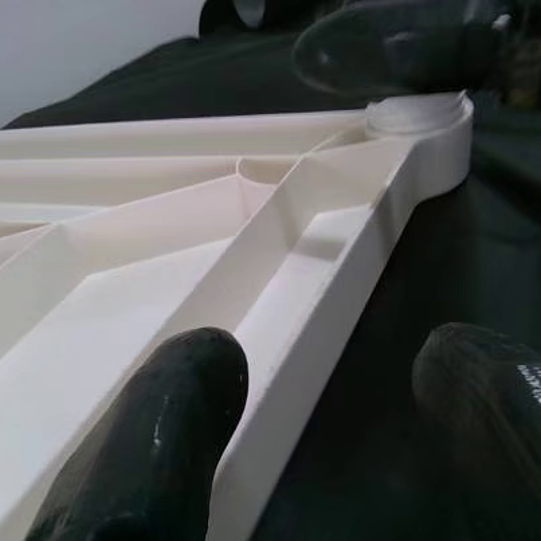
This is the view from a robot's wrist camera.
Question: How far does the round corner socket at (427, 113) lie from the point of view of this shot? (in centimeters)
Answer: 23.6 cm.

Question: real length of the round corner socket at (427, 113)? (in centimeters)
Answer: 4.4 cm.

Question: Looking at the picture, what's the actual width of the round corner socket at (427, 113)? (in centimeters)
Answer: 1.7 cm.

